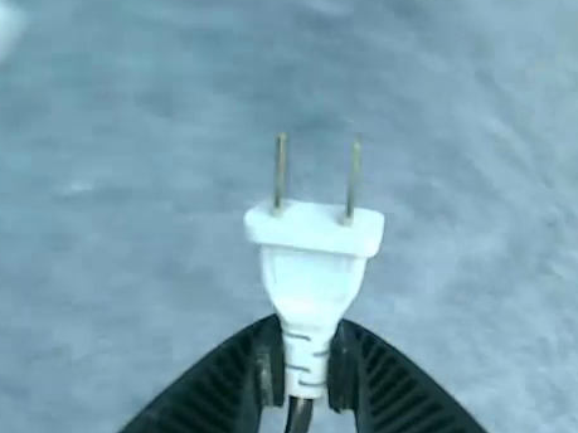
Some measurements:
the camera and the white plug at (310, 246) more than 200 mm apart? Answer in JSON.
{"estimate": false}
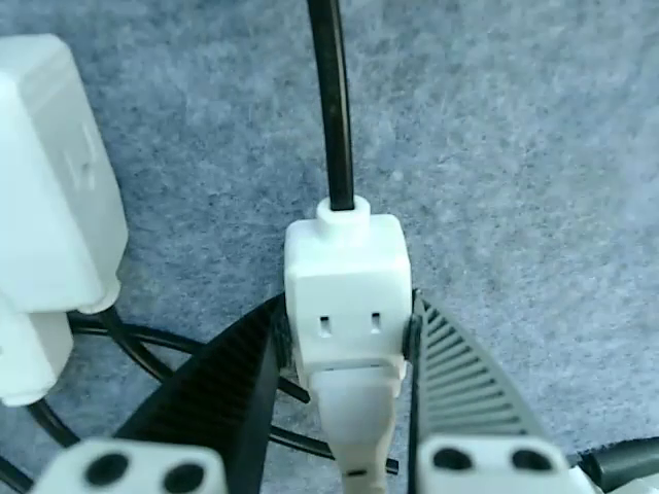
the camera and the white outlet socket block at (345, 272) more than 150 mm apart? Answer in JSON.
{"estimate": false}
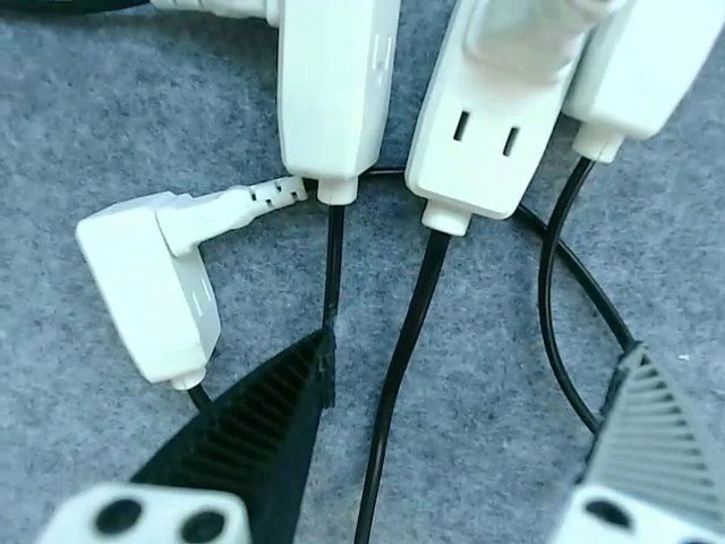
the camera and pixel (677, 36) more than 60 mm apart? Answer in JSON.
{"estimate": true}
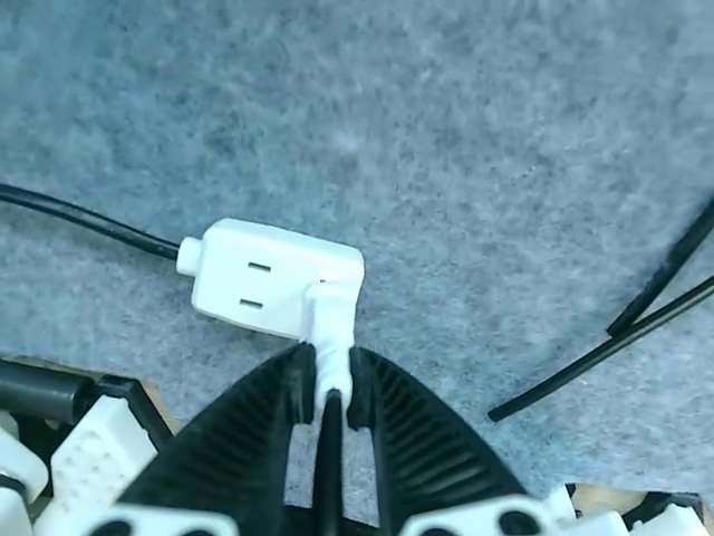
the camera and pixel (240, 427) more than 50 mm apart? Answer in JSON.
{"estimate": true}
